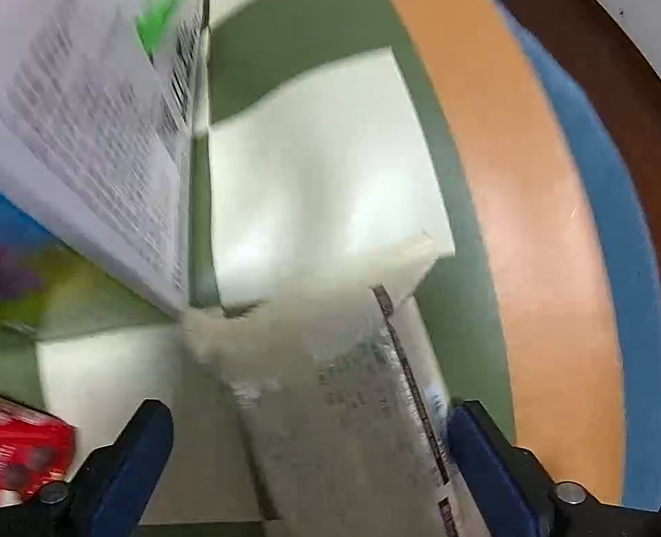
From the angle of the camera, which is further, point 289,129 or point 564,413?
point 289,129

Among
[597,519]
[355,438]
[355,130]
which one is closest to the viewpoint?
[597,519]

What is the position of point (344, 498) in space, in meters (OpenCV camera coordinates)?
(0.005, 0.070, 0.115)

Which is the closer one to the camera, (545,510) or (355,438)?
(545,510)

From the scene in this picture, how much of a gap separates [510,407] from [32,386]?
0.175 meters

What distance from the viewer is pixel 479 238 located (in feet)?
0.412

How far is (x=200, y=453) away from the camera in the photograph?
5.00 inches

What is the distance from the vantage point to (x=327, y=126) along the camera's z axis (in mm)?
139

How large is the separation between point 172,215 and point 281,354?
5.3cm

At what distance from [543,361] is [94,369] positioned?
0.510 ft

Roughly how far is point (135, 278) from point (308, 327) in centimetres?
5.1

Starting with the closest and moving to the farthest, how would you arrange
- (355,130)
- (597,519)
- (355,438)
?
1. (597,519)
2. (355,438)
3. (355,130)

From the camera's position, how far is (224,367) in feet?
0.409

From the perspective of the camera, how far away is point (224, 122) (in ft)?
0.492

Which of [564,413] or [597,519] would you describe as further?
[564,413]

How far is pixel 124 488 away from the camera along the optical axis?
0.072 meters

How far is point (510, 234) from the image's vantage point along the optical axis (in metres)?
0.125

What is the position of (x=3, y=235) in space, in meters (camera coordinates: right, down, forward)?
(-0.059, -0.007, 0.059)

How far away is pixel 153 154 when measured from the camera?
10.7cm

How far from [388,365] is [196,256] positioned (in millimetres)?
72

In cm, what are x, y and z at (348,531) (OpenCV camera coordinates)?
(0.7, 8.2, 11.4)

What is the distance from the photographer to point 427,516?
0.349ft
